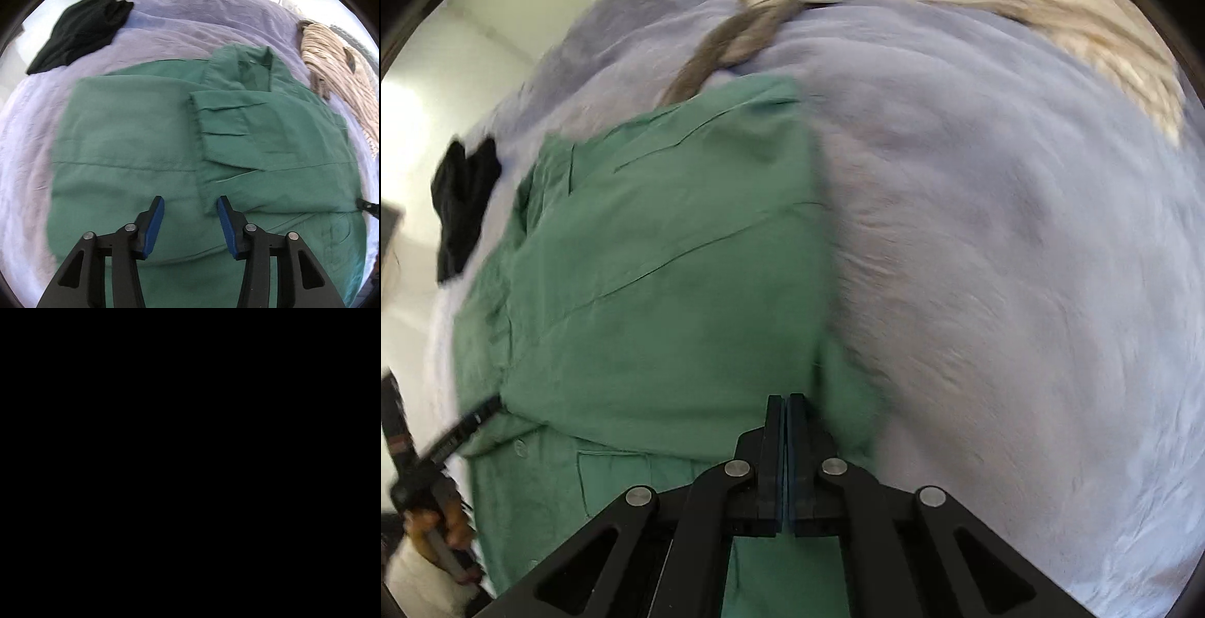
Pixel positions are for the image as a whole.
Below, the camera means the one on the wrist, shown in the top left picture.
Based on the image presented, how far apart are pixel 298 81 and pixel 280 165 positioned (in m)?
0.188

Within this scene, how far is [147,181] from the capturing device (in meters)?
0.113

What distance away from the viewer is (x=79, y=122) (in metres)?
0.116

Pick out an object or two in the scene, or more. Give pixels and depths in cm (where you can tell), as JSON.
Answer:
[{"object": "large green shirt", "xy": [132, 132], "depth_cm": 12.2}, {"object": "black garment", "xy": [80, 33]}, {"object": "lavender blanket", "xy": [23, 132]}, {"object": "beige striped garment", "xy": [338, 78]}]

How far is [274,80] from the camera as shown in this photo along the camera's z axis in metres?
0.170

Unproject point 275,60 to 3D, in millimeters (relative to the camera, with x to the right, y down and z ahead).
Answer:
(146, -171, 174)

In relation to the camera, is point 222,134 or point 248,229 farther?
point 222,134

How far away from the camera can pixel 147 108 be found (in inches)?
5.28

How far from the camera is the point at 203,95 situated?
13.0 centimetres

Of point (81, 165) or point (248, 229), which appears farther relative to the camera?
point (81, 165)

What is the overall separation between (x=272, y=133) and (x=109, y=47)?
353 mm

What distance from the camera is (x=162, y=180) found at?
11.5 cm

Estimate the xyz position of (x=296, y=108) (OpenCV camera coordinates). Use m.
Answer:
(0.126, -0.062, 0.131)

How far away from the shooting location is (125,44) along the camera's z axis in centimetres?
21.0

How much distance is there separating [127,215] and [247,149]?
11.1 centimetres

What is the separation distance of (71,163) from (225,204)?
5.43 inches

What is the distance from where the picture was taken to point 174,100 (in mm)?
138

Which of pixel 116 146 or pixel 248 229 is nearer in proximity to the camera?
pixel 248 229
